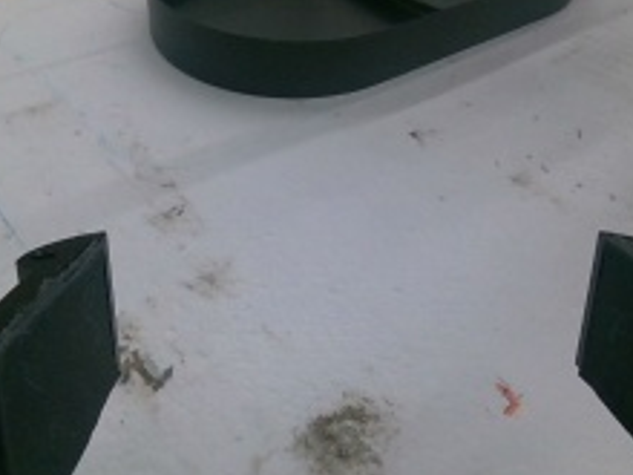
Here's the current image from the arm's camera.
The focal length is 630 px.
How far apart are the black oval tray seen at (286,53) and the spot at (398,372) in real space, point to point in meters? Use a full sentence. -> The direct distance between the black oval tray seen at (286,53) and the spot at (398,372) works out to 0.162 m.
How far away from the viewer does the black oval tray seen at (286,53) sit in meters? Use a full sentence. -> The range from the camera to the black oval tray seen at (286,53) is 0.288 m.
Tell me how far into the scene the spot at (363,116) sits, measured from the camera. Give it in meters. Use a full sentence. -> The depth of the spot at (363,116) is 0.301 m.
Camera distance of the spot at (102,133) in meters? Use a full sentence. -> From where the picture was taken, the spot at (102,133) is about 0.276 m away.
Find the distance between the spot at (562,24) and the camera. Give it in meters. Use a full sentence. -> The scene depth at the spot at (562,24) is 0.390 m.
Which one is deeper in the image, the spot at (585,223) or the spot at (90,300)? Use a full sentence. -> As for the spot at (90,300) and the spot at (585,223), the farther away is the spot at (585,223).
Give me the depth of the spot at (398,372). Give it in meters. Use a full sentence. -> In this image, the depth of the spot at (398,372) is roughly 0.197 m.
